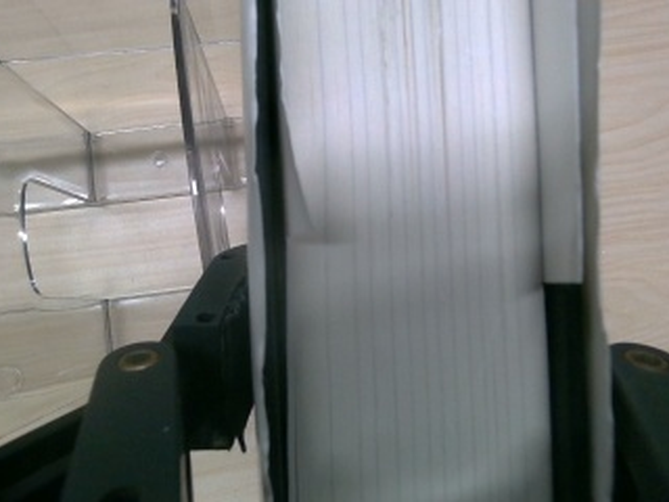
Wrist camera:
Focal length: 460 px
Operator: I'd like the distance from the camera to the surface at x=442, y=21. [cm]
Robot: 6.6
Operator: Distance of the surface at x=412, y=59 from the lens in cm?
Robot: 6.6
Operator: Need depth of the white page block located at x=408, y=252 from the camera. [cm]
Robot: 6.6
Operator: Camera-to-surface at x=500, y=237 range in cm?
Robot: 6.7
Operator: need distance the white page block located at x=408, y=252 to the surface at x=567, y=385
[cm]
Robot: 3.1
